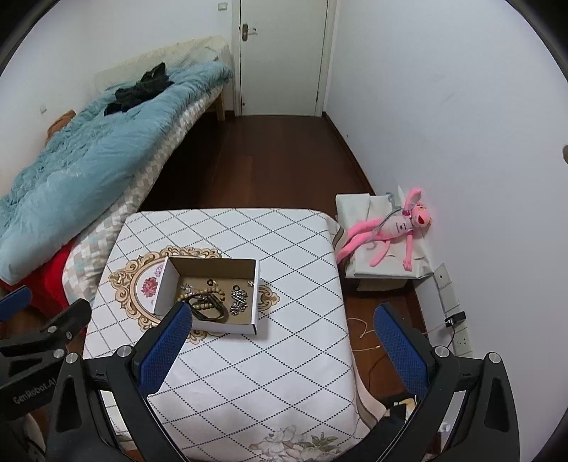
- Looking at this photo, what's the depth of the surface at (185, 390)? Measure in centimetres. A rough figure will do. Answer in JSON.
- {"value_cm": 30}
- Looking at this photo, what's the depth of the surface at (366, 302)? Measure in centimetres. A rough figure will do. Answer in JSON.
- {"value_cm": 87}
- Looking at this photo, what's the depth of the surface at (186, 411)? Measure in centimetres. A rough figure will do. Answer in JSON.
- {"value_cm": 27}
